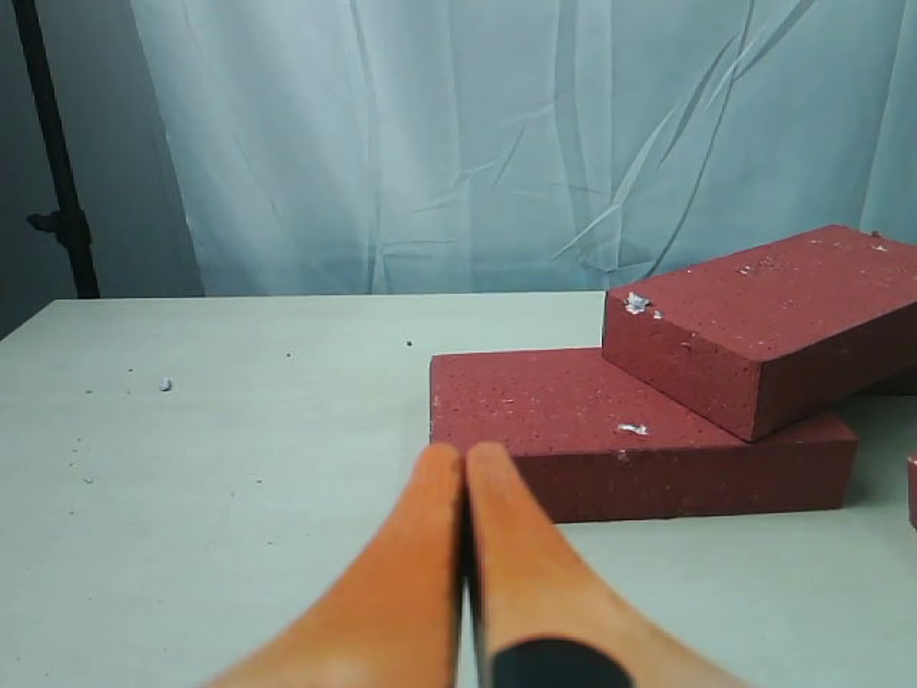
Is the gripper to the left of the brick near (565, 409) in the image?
yes

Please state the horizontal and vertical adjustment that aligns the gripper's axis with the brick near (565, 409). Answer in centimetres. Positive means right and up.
(6.4, -13.3)

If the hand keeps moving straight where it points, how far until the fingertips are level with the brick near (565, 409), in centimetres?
27.8

